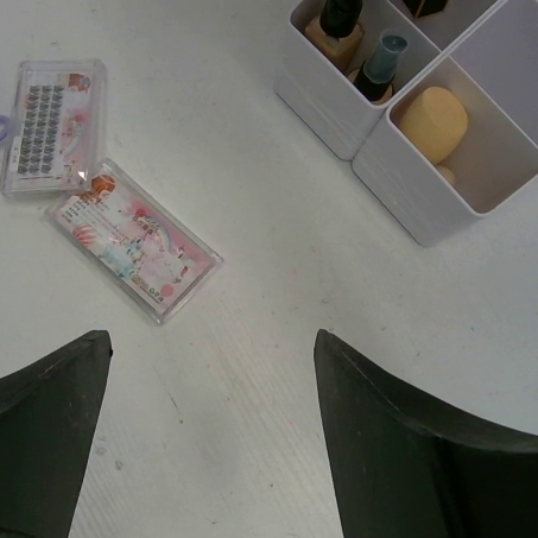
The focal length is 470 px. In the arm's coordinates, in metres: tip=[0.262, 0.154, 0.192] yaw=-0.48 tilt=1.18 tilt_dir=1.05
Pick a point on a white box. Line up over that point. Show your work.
White box: pixel (527, 77)
Where the gripper would land: (195, 389)
Error right in the picture ≈ 0.210 m
Error up in the picture ≈ 0.198 m
Picture right, in the arm's axes = (cos(yaw), sin(yaw)) = (cos(-0.48), sin(-0.48)) = (0.887, -0.462)
Picture up, in the arm's axes = (-sin(yaw), cos(yaw)) = (0.462, 0.887)
Move = error right × picture right + error up × picture up = 0.210 × (0.887, -0.462) + 0.198 × (0.462, 0.887) = (0.278, 0.079) m
Target = tip + move = (0.262, 0.154) + (0.278, 0.079) = (0.540, 0.233) m
Length of the move = √(0.278² + 0.079²) = 0.289 m
Lined up already (within 0.02 m)? 0.289 ≥ 0.02, so no
